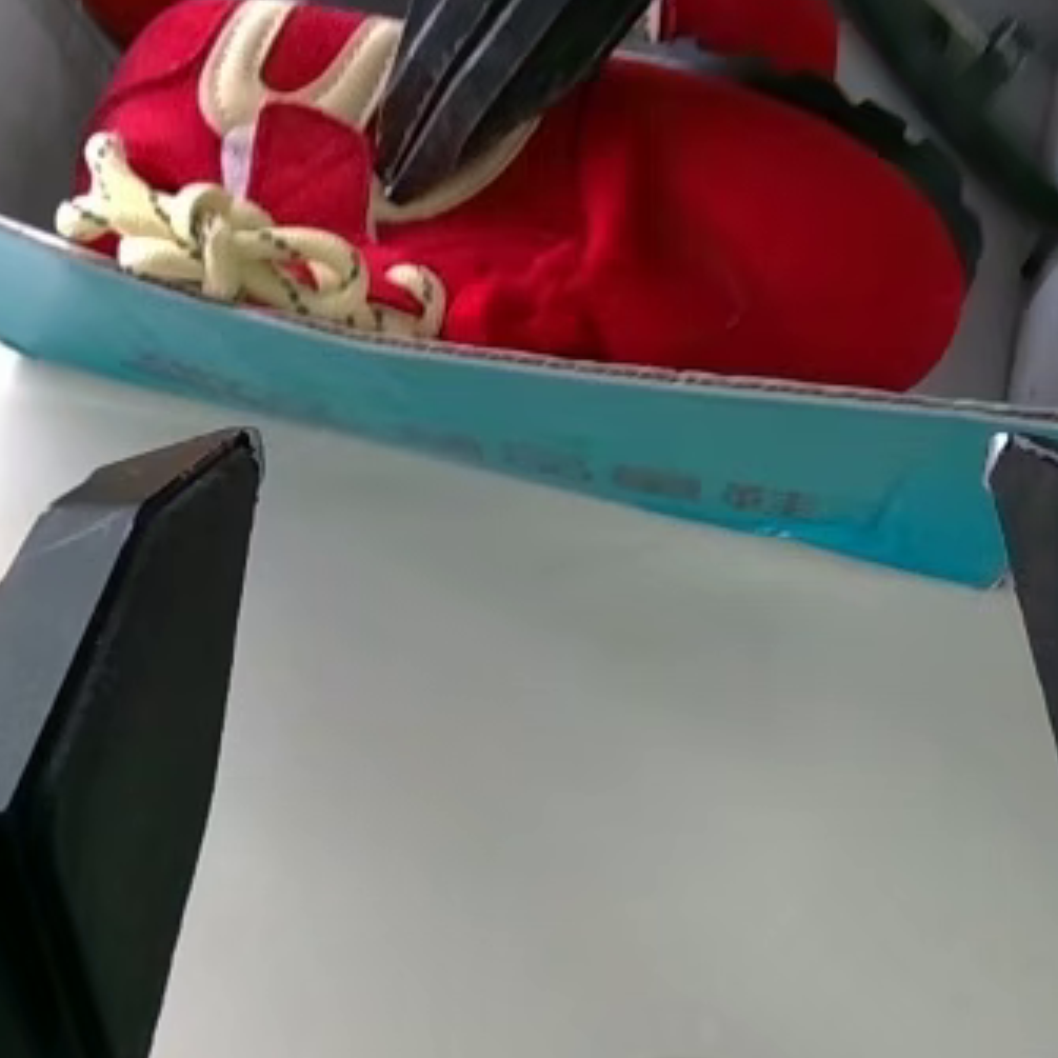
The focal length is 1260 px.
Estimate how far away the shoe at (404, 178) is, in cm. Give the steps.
Physical size ≈ 16.2 cm
Endpoints: (95, 127), (971, 273)
Size in pixels = √((971 − 95)² + (273 − 127)²) = 888 px
Distance from the camera = focal length × physical size ÷ size in pixels = 1260 × 16.2 ÷ 888 = 23.0 cm
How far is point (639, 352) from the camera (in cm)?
21.1
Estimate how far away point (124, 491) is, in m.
0.084
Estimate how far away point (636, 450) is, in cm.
19.8
